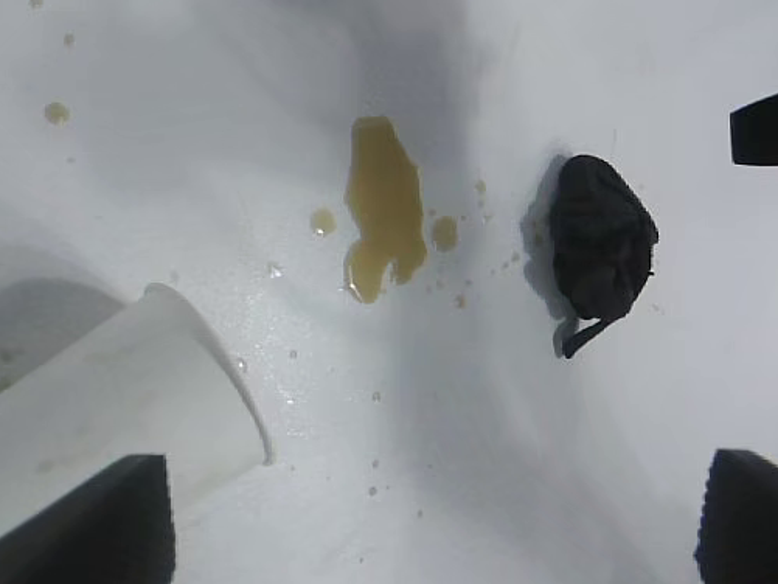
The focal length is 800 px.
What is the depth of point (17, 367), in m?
0.27
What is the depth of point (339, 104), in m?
0.35
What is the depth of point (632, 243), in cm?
42.5
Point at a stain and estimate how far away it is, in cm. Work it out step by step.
Location: (382, 185)
Edges: (385, 118), (385, 271)
Size in the image = 271 - 118 = 153 px
Real size ≈ 7.1 cm
Depth = focal length × real size / size in the image = 800 × 7.1 / 153 = 37.1 cm
